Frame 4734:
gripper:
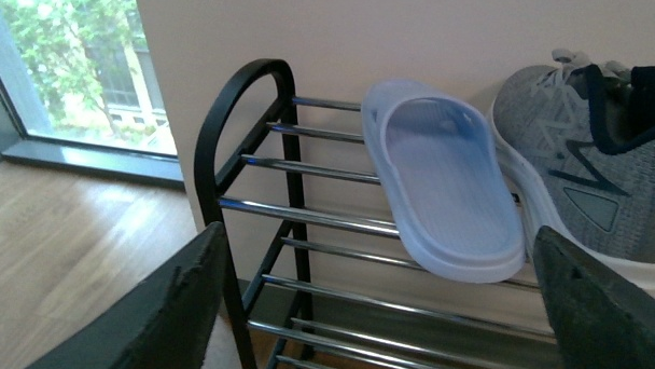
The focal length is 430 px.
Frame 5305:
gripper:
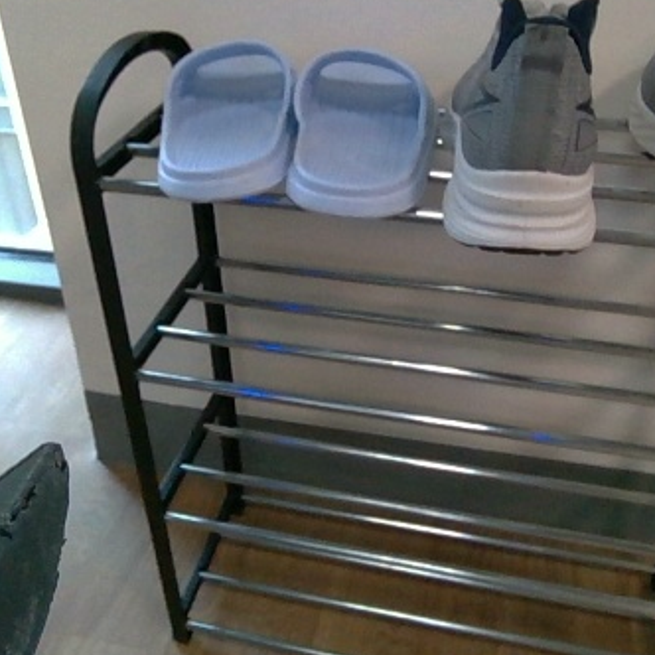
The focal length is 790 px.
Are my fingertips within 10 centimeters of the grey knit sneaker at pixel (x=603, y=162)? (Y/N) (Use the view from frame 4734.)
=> N.
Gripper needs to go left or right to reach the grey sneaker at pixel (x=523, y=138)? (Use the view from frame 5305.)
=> right
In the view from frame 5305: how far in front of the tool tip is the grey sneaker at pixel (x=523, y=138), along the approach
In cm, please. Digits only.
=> 33.6
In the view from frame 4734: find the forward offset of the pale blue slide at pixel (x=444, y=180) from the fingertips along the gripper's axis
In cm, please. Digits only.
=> 19.7
